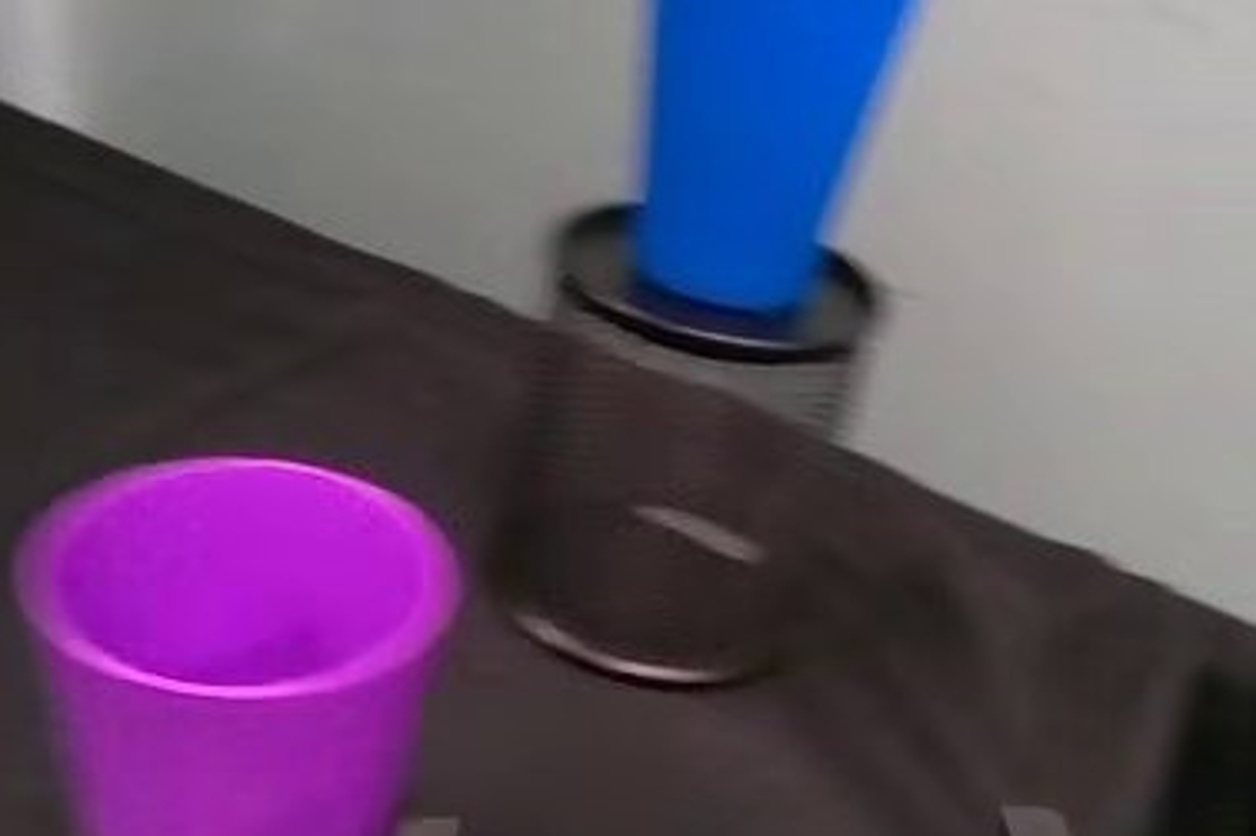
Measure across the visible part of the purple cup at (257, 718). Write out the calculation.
Physical size ≈ 5.7 cm
Endpoints: (65, 764), (428, 678)
Size in the image = √((428 - 65)² + (764 - 678)²) = 373 px
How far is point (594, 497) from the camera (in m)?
0.32
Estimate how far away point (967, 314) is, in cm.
72.4
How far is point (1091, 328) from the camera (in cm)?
69.4
